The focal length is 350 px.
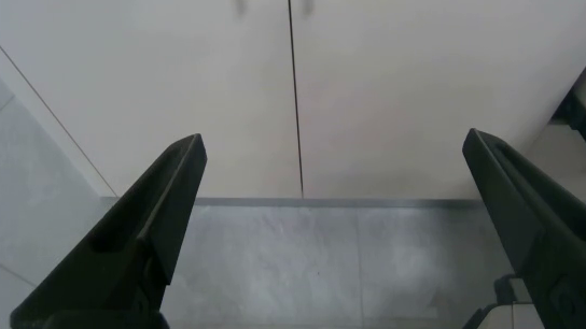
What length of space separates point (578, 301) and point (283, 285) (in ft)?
2.343

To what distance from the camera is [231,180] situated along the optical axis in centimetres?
69.9

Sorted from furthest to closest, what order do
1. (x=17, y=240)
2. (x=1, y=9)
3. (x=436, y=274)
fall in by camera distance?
(x=436, y=274), (x=17, y=240), (x=1, y=9)

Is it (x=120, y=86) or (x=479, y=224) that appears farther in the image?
(x=479, y=224)

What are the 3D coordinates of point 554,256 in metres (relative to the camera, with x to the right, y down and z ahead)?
(0.060, 0.021, 0.075)

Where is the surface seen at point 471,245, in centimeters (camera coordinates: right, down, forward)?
(40.6, 18.4, 76.0)

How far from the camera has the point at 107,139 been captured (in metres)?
0.621

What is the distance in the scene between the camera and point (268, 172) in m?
0.669

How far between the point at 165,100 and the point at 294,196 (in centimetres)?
32.3

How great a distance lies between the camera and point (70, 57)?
489 millimetres

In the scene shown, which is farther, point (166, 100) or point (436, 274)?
point (436, 274)

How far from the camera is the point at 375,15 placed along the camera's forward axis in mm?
408

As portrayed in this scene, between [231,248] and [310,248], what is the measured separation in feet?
0.600

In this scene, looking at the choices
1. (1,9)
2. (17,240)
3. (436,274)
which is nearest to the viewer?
(1,9)

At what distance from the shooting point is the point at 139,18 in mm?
434

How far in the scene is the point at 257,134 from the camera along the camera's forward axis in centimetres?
58.9

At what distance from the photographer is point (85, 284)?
0.227ft

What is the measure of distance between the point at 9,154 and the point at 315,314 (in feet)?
1.954

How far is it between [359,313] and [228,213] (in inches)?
15.10

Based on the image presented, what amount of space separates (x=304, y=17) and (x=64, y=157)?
1.737ft

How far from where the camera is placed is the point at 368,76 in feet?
1.572

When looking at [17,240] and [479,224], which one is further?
[479,224]

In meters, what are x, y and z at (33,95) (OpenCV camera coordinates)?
(-0.399, -0.108, 0.549)
